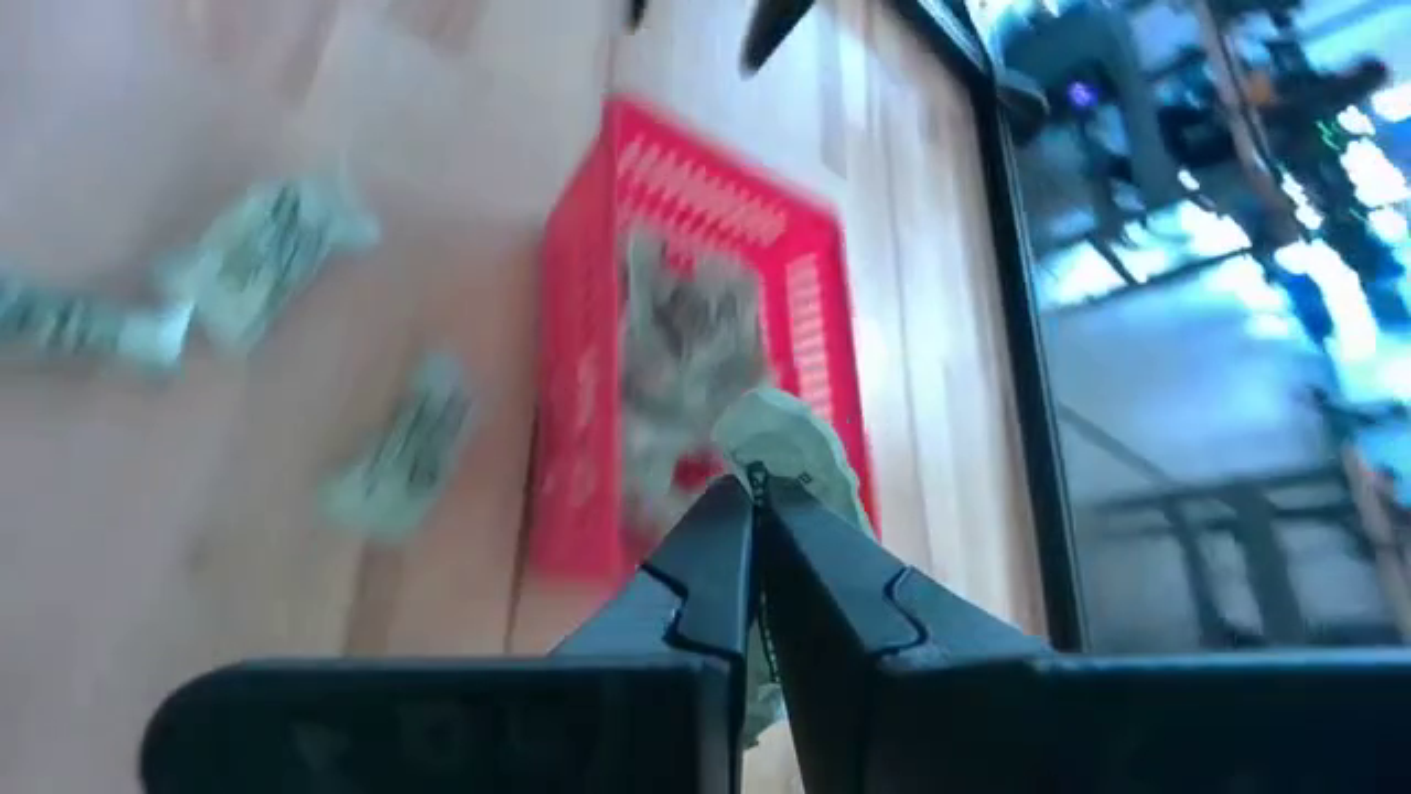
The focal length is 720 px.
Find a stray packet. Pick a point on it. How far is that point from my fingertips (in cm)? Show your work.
Where the fingertips would meet: at (771, 518), depth ≈ 10.9 cm
Stray packet: at (384, 492), depth ≈ 18.1 cm
Ahead = object depth - fingertip depth = 18.1 - 10.9 = 7.2 cm
Right of the fingertips ≈ -9.1 cm
Down from the fingertips ≈ 0.6 cm
Straight-line distance = √(ahead² + right² + down²) = √(7.2² + (-9.1)² + 0.6²) = 11.6 cm
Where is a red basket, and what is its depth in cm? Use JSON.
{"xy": [653, 177], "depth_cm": 24.2}
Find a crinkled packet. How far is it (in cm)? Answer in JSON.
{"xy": [56, 323], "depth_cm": 14.6}
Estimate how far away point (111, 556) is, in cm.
14.8
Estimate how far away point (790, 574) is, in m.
0.088
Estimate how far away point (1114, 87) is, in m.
2.936
